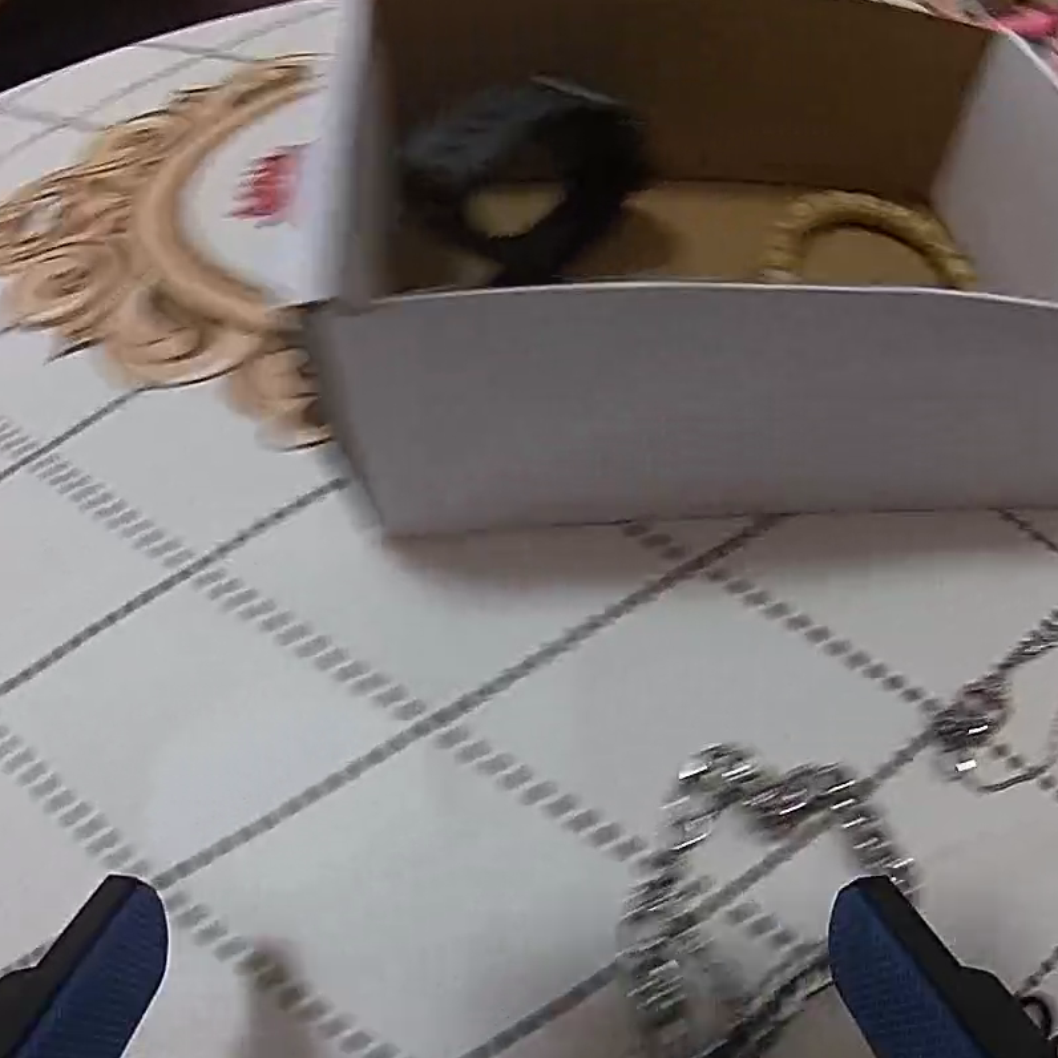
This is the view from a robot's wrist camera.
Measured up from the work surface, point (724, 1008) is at 0 inches.
